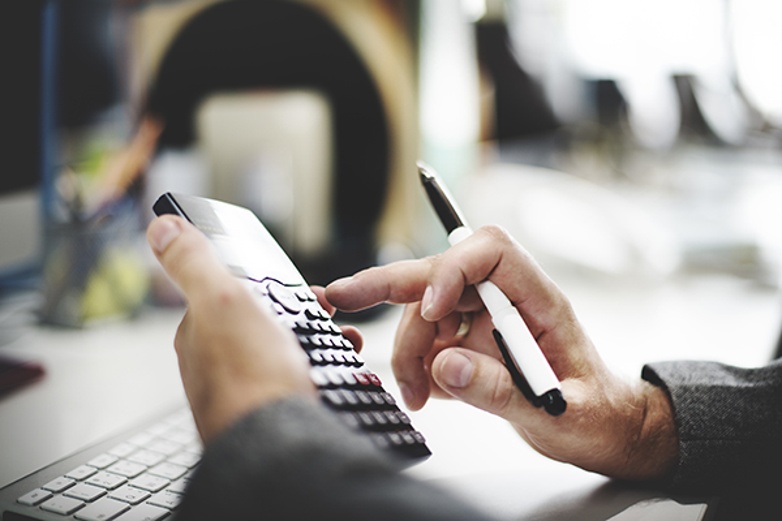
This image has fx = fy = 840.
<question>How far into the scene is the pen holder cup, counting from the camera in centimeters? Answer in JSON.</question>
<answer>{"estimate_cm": 62}</answer>
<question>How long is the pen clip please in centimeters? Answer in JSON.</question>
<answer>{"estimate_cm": 4}</answer>
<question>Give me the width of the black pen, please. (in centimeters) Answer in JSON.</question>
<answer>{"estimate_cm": 1}</answer>
